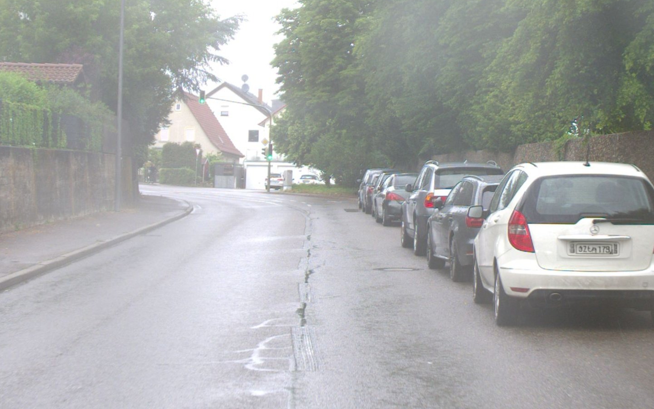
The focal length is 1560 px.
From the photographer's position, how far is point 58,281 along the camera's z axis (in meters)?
20.1

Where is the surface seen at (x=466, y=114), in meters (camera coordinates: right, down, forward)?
(5.40, -3.46, 60.53)

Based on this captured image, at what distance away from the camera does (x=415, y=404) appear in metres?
10.2

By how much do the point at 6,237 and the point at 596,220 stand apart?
1683cm

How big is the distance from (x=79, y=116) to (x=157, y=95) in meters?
13.4

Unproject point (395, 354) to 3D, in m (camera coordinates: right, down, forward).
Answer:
(0.56, 1.21, 12.78)

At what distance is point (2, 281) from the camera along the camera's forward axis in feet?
62.8

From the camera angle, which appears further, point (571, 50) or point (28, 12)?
point (28, 12)

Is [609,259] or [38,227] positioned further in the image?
[38,227]

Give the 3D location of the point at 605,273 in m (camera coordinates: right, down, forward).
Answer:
(2.60, 0.64, 14.63)

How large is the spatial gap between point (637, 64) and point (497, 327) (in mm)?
10601

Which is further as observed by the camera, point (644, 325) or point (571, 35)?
point (571, 35)

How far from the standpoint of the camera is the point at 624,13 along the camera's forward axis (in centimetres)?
2614

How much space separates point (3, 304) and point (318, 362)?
236 inches

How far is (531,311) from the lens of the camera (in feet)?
48.4

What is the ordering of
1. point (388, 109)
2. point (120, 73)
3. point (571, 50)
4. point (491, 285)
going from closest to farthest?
point (491, 285), point (571, 50), point (120, 73), point (388, 109)

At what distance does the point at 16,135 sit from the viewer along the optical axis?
30.9 metres

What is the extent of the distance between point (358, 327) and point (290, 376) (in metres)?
3.50

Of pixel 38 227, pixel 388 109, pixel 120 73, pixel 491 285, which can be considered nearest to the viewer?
pixel 491 285

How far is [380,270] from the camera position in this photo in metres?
23.1

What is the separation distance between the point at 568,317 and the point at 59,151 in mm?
21273

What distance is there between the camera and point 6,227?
29.2m

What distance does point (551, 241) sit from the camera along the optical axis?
1465 cm
